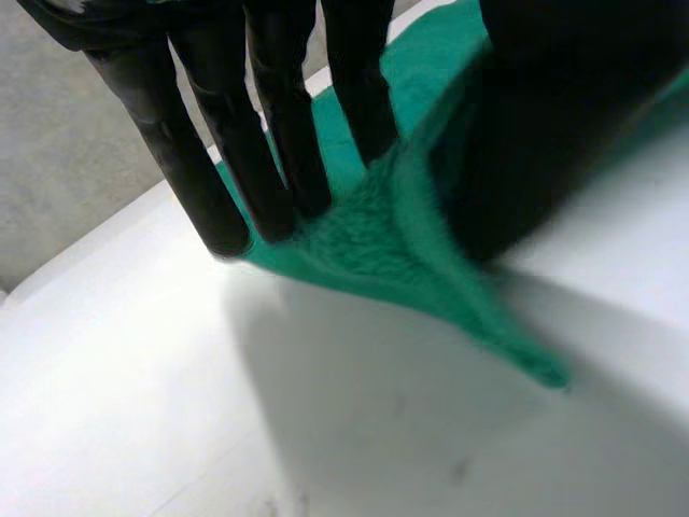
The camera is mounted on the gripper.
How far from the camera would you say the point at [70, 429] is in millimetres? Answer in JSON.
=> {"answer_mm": 188}
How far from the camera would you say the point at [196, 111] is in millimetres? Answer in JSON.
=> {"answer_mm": 577}
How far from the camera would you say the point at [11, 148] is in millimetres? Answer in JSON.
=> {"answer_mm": 517}
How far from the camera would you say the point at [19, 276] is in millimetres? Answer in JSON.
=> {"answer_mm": 570}
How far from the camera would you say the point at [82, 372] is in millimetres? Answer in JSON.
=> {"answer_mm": 227}
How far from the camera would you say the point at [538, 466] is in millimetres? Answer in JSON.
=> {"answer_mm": 84}
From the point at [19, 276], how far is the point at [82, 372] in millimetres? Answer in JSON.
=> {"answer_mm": 458}
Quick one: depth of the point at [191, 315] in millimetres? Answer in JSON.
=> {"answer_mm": 212}
